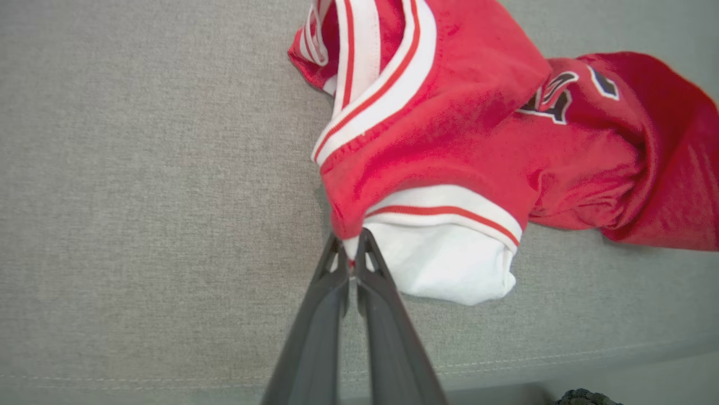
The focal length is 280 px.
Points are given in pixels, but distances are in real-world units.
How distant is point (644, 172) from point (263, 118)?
0.270m

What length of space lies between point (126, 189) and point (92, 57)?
0.105 m

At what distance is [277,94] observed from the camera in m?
0.191

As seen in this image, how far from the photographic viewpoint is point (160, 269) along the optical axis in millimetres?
157

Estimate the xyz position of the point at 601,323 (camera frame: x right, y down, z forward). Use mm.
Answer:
(182, 81, 201)

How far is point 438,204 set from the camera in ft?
0.450

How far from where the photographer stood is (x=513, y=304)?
192 millimetres

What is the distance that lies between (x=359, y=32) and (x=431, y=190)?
0.279 ft

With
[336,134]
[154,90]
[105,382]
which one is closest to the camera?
[336,134]

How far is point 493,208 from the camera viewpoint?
153 millimetres

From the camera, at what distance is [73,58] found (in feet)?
0.581

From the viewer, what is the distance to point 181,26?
0.640 feet

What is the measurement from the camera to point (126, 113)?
0.171 m

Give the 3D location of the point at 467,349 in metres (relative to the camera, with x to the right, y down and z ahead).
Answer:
(0.070, 0.088, 0.181)

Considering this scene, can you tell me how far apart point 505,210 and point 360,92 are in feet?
0.340

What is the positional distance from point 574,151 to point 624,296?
0.412 feet

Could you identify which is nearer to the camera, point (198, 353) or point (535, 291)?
point (198, 353)

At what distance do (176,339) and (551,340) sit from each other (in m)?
0.244

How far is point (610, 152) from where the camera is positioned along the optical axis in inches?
7.36

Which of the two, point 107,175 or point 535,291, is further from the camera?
point 535,291

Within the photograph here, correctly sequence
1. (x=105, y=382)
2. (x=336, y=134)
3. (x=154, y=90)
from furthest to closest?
(x=154, y=90)
(x=105, y=382)
(x=336, y=134)

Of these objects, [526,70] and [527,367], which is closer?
[526,70]

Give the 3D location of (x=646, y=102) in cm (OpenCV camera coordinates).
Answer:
(20.7, -8.3, 18.9)
